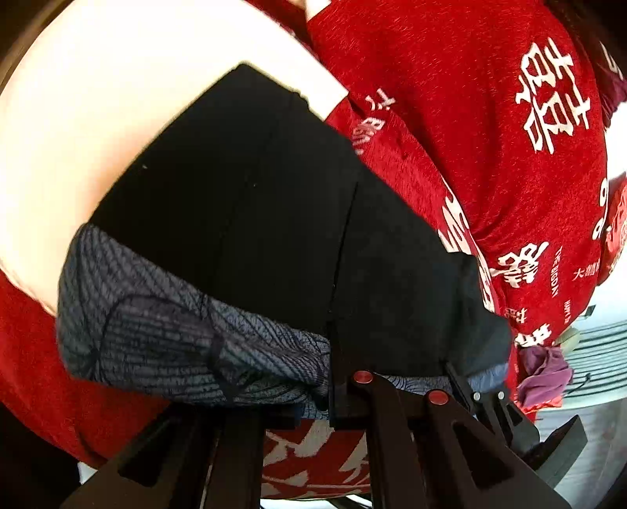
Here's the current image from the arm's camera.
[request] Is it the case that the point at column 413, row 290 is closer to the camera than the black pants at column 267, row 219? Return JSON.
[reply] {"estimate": false}
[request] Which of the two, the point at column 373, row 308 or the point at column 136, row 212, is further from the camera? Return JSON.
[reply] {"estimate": "point at column 373, row 308"}
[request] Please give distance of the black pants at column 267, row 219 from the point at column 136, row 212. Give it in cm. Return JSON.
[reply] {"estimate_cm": 5.5}
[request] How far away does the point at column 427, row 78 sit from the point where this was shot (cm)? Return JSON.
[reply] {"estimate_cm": 25.4}
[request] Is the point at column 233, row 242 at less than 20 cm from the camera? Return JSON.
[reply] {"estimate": true}
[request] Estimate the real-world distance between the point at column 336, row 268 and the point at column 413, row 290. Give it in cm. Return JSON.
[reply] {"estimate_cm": 7.1}
